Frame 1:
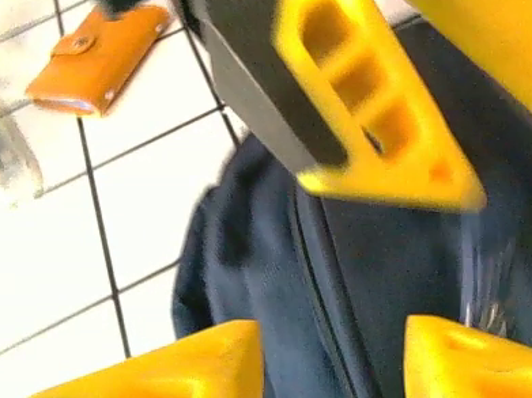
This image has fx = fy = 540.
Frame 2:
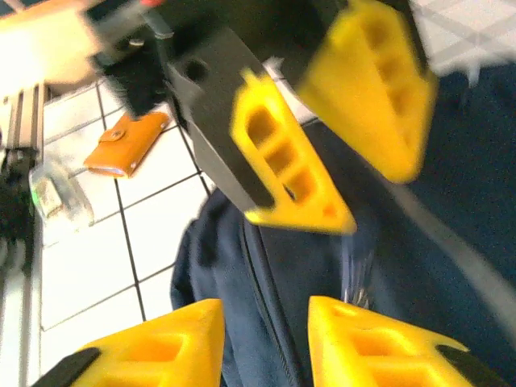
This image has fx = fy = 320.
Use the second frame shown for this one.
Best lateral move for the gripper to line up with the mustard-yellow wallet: left.
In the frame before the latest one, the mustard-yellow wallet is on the left.
